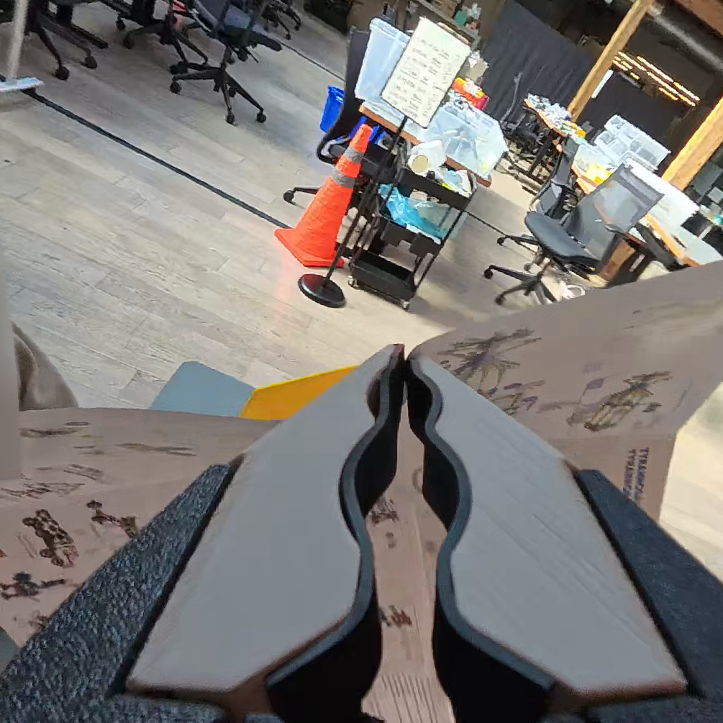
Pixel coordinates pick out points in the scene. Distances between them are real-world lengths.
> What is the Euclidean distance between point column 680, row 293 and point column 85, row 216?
2.78 m
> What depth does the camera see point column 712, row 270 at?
0.13 m
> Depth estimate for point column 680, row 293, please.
0.13 m
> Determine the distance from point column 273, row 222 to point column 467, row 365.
3.33 m
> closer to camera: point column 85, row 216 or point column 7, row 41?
point column 85, row 216
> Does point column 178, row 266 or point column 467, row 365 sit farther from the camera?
point column 178, row 266
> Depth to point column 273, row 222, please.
3.37 m
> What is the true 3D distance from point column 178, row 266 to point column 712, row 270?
2.63 m
